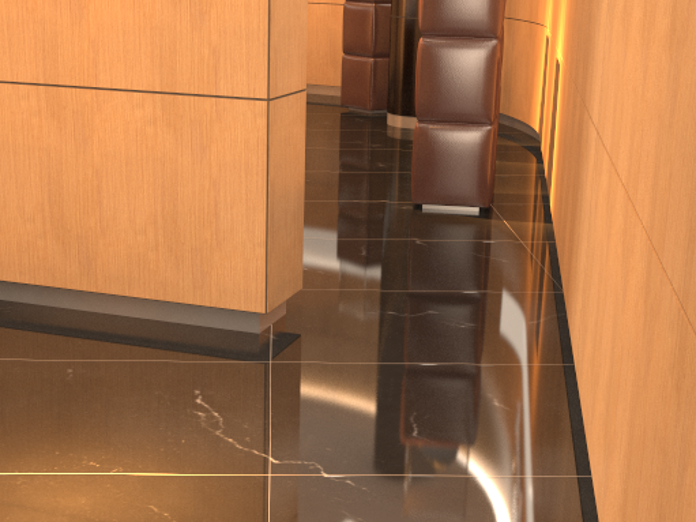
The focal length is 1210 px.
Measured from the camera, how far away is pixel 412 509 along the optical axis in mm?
3318

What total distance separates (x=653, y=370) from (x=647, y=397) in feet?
0.24

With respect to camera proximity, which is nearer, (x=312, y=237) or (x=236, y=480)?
(x=236, y=480)

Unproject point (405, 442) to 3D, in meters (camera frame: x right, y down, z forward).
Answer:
(0.18, 0.57, 3.77)

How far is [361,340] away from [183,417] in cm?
105

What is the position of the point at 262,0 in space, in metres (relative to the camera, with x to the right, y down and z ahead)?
(-0.31, -0.94, 4.42)

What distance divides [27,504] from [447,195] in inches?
168

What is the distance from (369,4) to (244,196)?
6.85m

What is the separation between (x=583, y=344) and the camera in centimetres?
390

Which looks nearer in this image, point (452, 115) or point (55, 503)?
point (55, 503)

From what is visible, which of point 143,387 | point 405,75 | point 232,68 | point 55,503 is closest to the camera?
point 55,503

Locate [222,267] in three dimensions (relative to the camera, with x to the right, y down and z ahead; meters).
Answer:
(-0.49, 0.03, 4.72)

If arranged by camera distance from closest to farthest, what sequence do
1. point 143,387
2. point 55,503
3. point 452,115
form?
point 55,503 < point 143,387 < point 452,115

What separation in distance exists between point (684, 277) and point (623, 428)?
0.78 m

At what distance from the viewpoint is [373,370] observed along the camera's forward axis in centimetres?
442

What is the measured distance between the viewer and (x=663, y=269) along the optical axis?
2.24 m

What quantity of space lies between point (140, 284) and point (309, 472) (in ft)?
5.24

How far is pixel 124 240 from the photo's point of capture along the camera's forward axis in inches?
190

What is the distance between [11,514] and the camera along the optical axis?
321 centimetres

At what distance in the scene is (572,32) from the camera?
5.77 meters

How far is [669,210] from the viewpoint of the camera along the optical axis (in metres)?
2.19

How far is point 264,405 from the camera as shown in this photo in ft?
13.3
